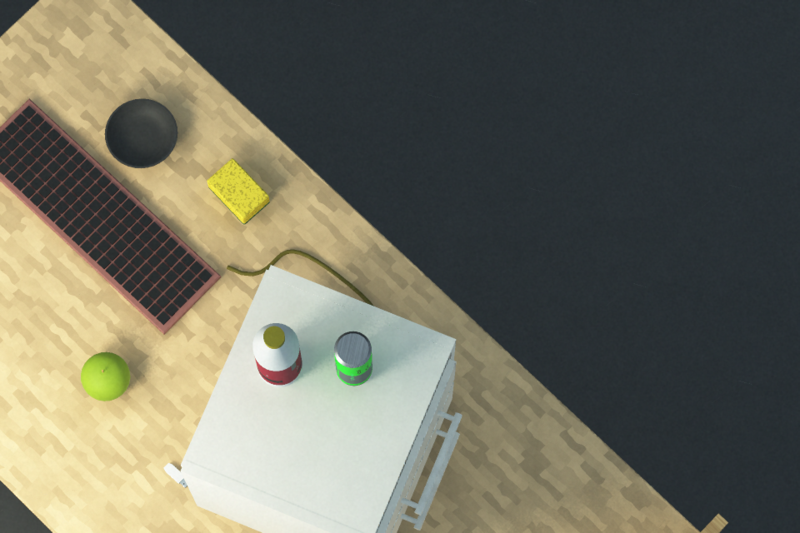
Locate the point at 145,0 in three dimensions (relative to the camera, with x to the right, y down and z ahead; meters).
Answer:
(-0.512, -0.536, 5.152)

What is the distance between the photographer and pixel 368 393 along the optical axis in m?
3.724

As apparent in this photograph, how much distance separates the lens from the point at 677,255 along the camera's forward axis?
5023 millimetres

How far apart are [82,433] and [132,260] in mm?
288

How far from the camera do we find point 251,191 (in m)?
4.093

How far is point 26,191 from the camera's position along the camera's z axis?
4.115 metres

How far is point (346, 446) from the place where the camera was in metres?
3.705

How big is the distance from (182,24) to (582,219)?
89.3 cm

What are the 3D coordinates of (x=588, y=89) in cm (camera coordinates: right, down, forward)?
(37.7, -35.3, 510.7)

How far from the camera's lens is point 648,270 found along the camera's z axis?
16.456ft

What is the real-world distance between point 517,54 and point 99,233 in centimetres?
130.4

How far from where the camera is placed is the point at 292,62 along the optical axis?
5120 mm

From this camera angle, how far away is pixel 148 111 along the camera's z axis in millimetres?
4154

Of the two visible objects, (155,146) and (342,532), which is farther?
(155,146)

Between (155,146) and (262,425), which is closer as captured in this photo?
(262,425)

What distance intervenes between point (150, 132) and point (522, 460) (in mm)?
804

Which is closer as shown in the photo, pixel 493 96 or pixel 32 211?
pixel 32 211

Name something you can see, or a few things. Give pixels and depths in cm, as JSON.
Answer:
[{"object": "keyboard", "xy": [101, 218], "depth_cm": 410.7}, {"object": "bowl", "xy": [141, 133], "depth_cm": 415.3}]
